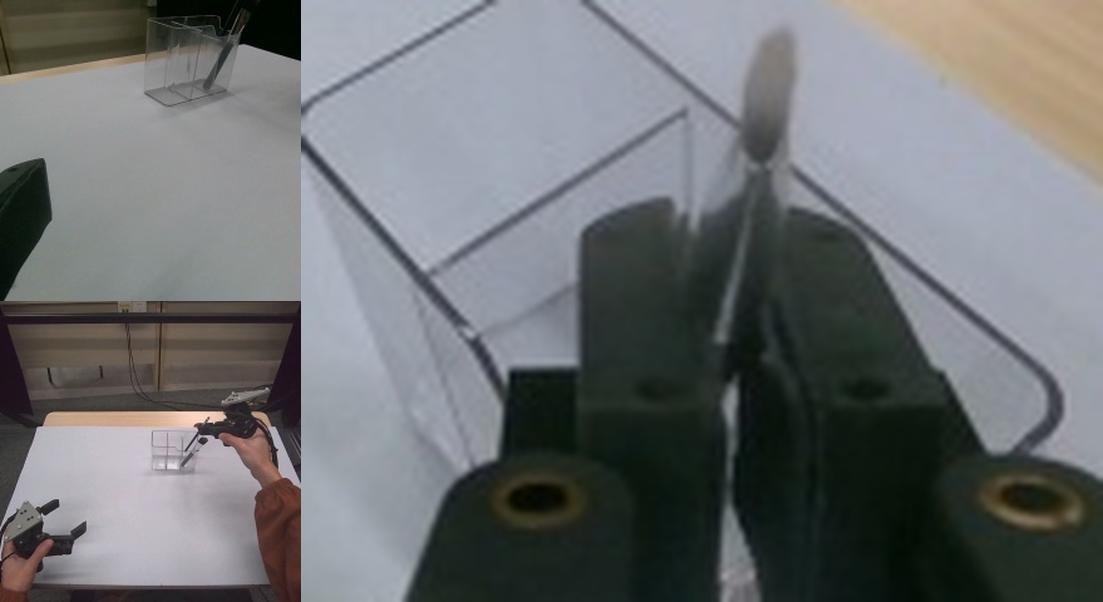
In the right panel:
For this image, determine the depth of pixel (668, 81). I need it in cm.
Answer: 21.9 cm.
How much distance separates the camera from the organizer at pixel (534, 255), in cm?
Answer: 21.4 cm.
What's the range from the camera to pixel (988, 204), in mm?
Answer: 328 mm.
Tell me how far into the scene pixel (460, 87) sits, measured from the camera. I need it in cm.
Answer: 23.3 cm.
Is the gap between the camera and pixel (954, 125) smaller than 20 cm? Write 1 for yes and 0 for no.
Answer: 0
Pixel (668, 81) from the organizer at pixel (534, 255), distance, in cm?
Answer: 4.0 cm.
